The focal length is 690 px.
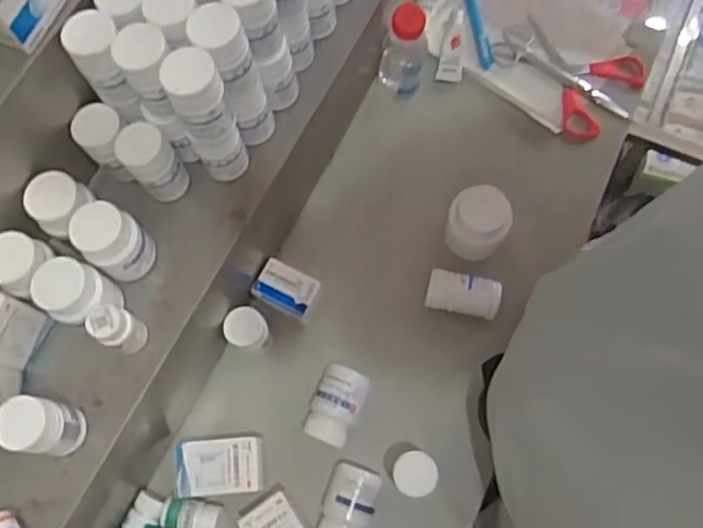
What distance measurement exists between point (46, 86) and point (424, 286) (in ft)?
1.087

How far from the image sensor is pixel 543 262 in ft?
1.975

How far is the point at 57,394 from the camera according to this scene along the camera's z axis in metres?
0.468

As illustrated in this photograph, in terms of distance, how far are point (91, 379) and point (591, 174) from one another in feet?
1.506

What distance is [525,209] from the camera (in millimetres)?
623

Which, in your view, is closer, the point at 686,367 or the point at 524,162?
the point at 686,367

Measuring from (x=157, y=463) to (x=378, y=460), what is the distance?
0.609ft

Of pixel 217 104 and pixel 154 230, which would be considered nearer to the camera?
pixel 217 104

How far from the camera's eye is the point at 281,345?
1.958 ft

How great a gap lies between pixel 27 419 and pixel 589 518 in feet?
1.059

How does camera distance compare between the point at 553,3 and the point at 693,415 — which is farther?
the point at 553,3

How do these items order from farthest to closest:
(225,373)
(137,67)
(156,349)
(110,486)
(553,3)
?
(553,3) > (225,373) > (110,486) > (156,349) > (137,67)

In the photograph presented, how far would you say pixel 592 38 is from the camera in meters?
0.677

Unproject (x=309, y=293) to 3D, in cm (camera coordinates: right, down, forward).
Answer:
(-3.6, 2.5, 58.3)

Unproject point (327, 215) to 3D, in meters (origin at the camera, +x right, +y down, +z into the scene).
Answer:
(-0.022, -0.044, 0.615)

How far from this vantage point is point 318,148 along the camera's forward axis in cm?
65.6

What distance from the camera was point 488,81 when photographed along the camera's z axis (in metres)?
0.662

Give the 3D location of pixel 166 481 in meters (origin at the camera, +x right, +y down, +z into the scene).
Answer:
(-0.157, 0.185, 0.583)

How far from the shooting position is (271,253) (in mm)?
595

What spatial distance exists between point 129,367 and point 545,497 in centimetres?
28.7

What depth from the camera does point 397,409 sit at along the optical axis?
58.6 centimetres

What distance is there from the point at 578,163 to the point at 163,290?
0.390 metres

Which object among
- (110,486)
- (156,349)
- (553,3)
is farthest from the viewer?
(553,3)
